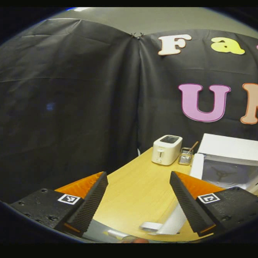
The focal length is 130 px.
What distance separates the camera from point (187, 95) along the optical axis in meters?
0.675

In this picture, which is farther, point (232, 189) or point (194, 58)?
point (194, 58)

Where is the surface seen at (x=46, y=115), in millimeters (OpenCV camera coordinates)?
(-384, -70, 474)

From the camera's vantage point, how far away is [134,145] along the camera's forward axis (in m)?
0.938

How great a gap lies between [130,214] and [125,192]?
0.388ft

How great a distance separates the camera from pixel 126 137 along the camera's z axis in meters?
0.855

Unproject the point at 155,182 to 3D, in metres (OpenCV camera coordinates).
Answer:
(0.111, 0.275, 0.492)

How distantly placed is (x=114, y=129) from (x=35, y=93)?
0.521 m

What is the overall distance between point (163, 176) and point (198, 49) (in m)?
0.886

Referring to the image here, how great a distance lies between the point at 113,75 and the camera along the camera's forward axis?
690 mm

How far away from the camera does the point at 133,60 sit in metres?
0.781

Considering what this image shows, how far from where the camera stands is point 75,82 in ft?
1.785

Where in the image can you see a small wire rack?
[185,156]

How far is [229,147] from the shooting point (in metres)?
0.337

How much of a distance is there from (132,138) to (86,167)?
16.09 inches

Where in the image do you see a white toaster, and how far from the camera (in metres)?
(166, 150), 0.589 metres

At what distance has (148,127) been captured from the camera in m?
0.867

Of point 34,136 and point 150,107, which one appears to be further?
point 150,107

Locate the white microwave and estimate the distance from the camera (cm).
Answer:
(241, 148), 31.5 cm

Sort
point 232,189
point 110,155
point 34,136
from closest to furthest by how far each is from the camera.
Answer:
1. point 232,189
2. point 34,136
3. point 110,155
